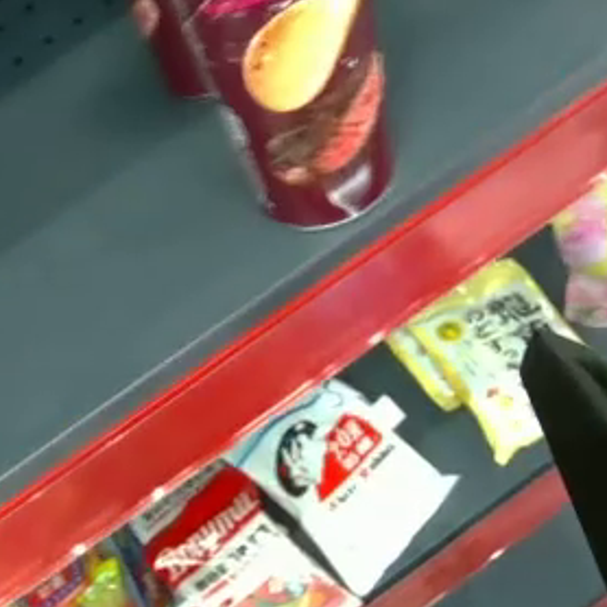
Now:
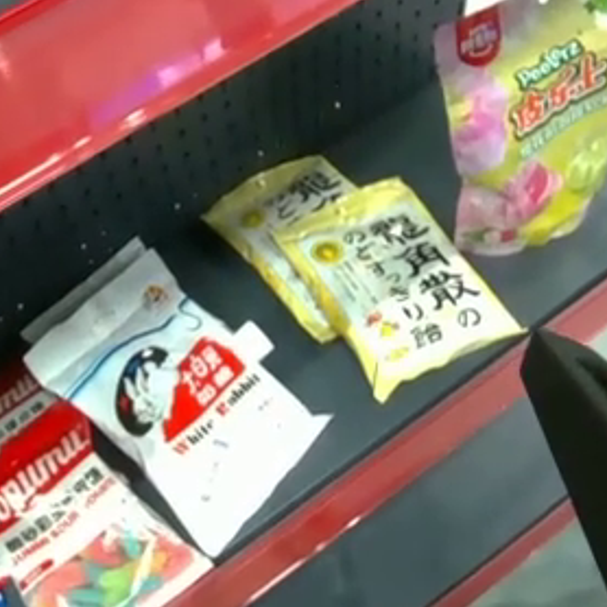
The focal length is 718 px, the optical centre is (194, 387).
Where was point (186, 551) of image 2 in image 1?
[339, 591]
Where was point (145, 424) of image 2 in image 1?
[301, 487]
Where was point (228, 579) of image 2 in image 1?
out of view
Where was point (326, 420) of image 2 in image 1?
[454, 480]
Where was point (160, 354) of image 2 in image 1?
[310, 427]
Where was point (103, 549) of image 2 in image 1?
[271, 589]
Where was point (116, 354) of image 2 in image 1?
[274, 428]
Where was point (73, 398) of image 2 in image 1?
[240, 465]
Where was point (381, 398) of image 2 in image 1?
[501, 461]
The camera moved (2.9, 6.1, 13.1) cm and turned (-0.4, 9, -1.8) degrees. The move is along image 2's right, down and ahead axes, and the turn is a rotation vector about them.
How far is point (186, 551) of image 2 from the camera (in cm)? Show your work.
In image 1: (339, 591)
Lens distortion: small
Corrected for the turn = (339, 591) rotated by (0.4, -9, 1.8) degrees = (218, 585)
Shift in y = 585 - 551 = 34 px
Pixels from centre = 585 - 387 = 198 px
Depth = (focal length · move down - pixels from centre · move ahead) / shift = (718 · 6.1 - 198 · 13.1) / 34 = (4379.8 - 2593.8) / 34 = 1786 / 34 = 52.5 cm
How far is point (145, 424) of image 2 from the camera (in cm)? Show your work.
In image 1: (301, 487)
Lens distortion: small
Corrected for the turn = (301, 487) rotated by (0.4, -9, 1.8) degrees = (184, 482)
Shift in y = 482 - 424 = 58 px
Pixels from centre = 482 - 387 = 95 px
Depth = (focal length · move down - pixels from centre · move ahead) / shift = (718 · 6.1 - 95 · 13.1) / 58 = (4379.8 - 1244.5) / 58 = 3135.3 / 58 = 54.1 cm
